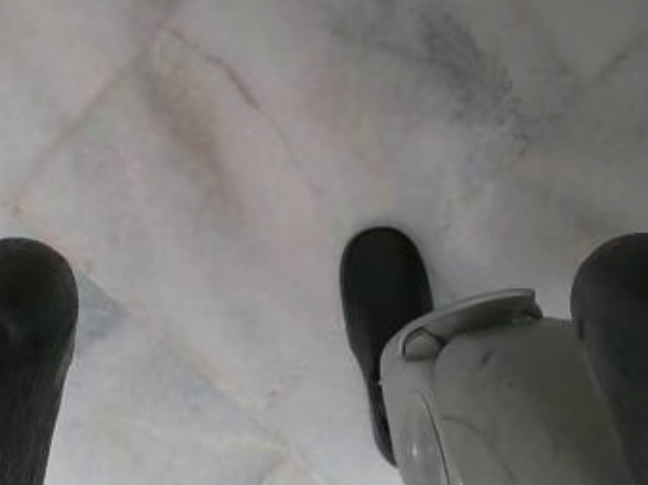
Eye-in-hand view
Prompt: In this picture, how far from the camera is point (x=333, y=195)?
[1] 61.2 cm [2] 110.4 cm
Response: 1

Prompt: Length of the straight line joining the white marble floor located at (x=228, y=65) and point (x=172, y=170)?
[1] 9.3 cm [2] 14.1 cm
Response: 1

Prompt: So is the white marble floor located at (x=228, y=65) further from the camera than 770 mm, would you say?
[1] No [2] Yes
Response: 1

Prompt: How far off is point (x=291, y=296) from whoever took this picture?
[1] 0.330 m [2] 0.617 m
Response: 2

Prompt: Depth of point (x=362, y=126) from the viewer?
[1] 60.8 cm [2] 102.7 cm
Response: 1

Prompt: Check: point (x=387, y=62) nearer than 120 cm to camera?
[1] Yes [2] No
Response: 1

